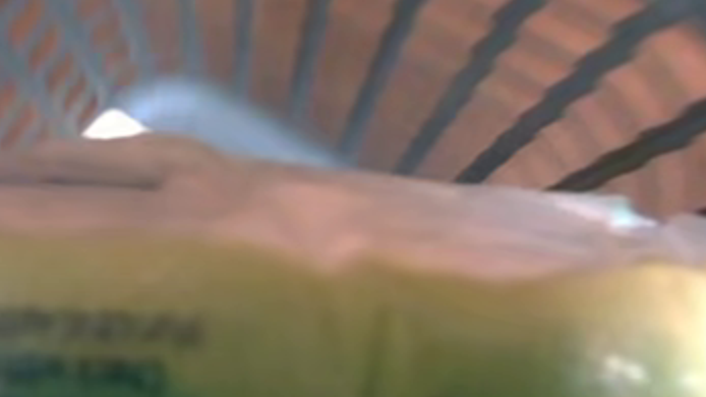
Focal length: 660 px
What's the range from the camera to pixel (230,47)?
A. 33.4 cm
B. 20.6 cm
A
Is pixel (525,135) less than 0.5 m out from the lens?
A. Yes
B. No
A
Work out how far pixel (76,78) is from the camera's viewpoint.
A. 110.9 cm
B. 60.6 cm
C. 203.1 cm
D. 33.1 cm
D
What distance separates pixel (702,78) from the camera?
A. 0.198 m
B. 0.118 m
A
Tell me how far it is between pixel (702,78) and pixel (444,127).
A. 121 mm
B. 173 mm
A
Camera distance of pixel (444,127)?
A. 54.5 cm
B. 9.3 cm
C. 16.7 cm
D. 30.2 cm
D
